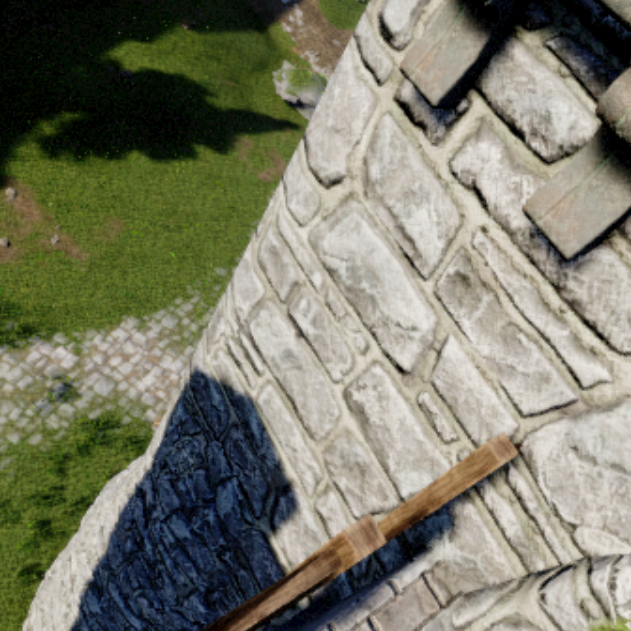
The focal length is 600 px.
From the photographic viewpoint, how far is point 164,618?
25.1 feet

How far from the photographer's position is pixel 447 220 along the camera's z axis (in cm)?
322

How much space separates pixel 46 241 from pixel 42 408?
17.2 ft

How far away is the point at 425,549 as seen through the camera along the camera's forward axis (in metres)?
3.96

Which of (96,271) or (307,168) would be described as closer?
(307,168)

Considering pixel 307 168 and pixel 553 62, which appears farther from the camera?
pixel 307 168

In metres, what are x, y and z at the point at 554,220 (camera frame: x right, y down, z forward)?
(1.04, -0.42, 2.53)

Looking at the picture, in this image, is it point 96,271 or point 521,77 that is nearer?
point 521,77

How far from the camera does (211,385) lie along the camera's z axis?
5.88 meters

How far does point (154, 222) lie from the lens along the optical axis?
19.4m

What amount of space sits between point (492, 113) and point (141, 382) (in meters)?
14.5

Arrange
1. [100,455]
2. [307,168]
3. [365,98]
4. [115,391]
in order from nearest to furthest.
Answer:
1. [365,98]
2. [307,168]
3. [100,455]
4. [115,391]

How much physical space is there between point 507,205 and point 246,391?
3137mm

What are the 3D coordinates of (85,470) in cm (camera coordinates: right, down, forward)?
(-523, 348, 1428)

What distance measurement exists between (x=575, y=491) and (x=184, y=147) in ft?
70.1

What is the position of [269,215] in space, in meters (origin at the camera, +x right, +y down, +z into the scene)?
(-0.35, -0.79, 4.64)

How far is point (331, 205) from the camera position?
3.93 meters

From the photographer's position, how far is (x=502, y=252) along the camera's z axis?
300 centimetres

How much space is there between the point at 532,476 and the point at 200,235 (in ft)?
58.4

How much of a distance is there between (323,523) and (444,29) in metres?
3.69

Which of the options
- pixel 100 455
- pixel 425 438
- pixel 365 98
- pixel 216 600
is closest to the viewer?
pixel 365 98

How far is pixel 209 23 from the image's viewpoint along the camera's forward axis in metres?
26.0

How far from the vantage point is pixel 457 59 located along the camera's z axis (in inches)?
109
